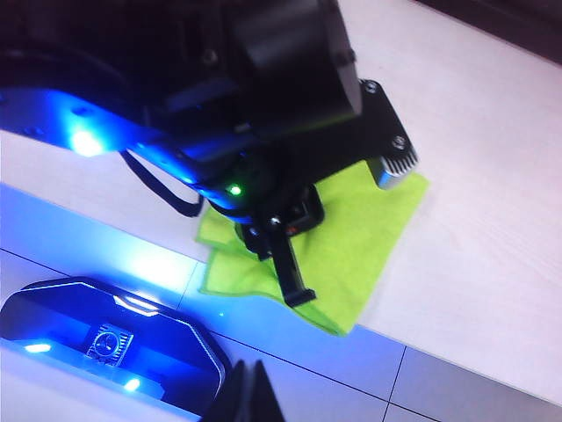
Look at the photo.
I need to know which of pixel 439,401 and pixel 539,205 is farther from the camera. Answer in JSON.
=> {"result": "pixel 439,401"}
Guess how far pixel 224,127 is from the lens. Report lengths in centimetres. A rough figure will do. Answer in JSON.
=> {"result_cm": 17}
Which one is more distant from the lens: pixel 507,365 or pixel 110,80? Answer in JSON.
=> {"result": "pixel 507,365"}
What is the true 3D distance from pixel 539,205 to pixel 110,80, in centimetres? A rough figure will do. Answer in JSON.
=> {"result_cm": 40}
At what distance from the camera does pixel 182,156 appear, in centimetres? A rough figure will do. Answer in JSON.
=> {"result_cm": 18}
